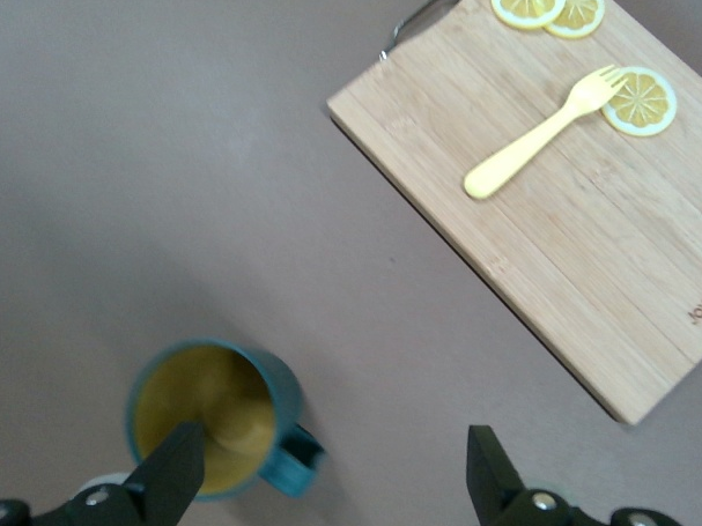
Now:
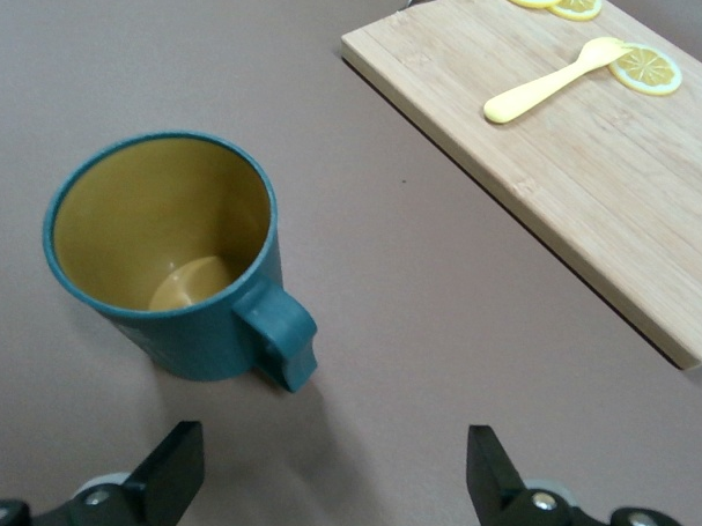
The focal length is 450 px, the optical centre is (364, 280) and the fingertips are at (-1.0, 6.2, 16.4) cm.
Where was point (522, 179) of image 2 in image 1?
[496, 259]
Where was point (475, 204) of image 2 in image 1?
[456, 277]
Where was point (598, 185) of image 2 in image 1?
[567, 257]
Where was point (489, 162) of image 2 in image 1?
[467, 243]
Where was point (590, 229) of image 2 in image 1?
[553, 306]
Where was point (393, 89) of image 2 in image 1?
[379, 162]
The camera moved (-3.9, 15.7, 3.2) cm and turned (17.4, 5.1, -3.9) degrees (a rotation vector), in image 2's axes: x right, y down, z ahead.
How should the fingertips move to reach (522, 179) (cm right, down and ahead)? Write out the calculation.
Match in image 1: (496, 259)
Lens distortion: small
Without the rotation = (496, 259) rotated by (-17.4, -5.1, 3.9) degrees = (453, 405)
Shift in y = 405 − 179 = 226 px
Pixels from centre = 405 − 280 = 125 px
Depth = (focal length × move down − pixels from centre × move ahead) ÷ shift = (450 × 15.7 − 125 × 3.2) ÷ 226 = (7065 − 400) ÷ 226 = 6665 ÷ 226 = 29.5 cm
Right of the camera = (x − centre x) × depth ÷ focal length = (522 − 364) × 29.5 ÷ 450 = 10.4 cm
Down from the camera = (y − centre y) × depth ÷ focal length = (179 − 280) × 29.5 ÷ 450 = -6.6 cm
Offset = (right, down, depth) − fingertips = (10.4, -6.6, 29.5) − (-1.0, 6.2, 16.4) = (11.4, -12.8, 13.1) cm
Between the fingers? no
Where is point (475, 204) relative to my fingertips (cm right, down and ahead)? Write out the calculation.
Match in image 1: (456, 277)
Lens distortion: small
Without the rotation = (456, 277) rotated by (-17.4, -5.1, 3.9) degrees = (413, 422)
Shift in y = 422 − 204 = 218 px
Pixels from centre = 422 − 280 = 142 px
Depth = (focal length × move down − pixels from centre × move ahead) ÷ shift = (450 × 15.7 − 142 × 3.2) ÷ 218 = (7065 − 454.4) ÷ 218 = 6610.6 ÷ 218 = 30.3 cm
Right of the camera = (x − centre x) × depth ÷ focal length = (475 − 364) × 30.3 ÷ 450 = 7.5 cm
Down from the camera = (y − centre y) × depth ÷ focal length = (204 − 280) × 30.3 ÷ 450 = -5.1 cm
Offset = (right, down, depth) − fingertips = (7.5, -5.1, 30.3) − (-1.0, 6.2, 16.4) = (8.5, -11.3, 13.9) cm
Between the fingers? no
